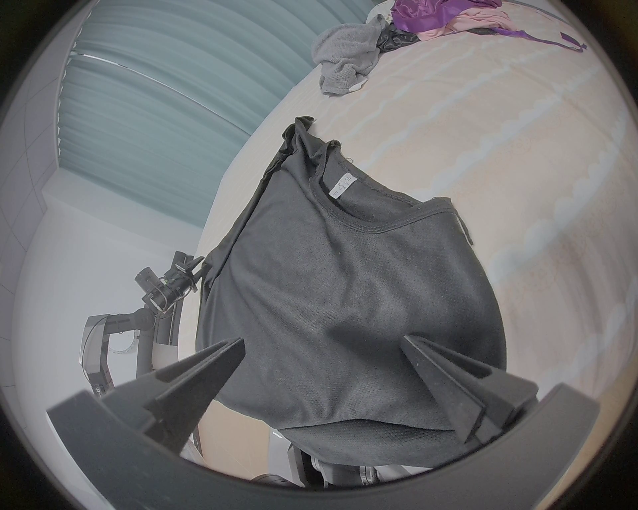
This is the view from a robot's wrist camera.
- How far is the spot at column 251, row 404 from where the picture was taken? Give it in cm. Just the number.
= 16.7
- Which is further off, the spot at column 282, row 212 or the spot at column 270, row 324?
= spot at column 282, row 212
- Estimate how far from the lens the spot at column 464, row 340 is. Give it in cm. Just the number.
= 7.1
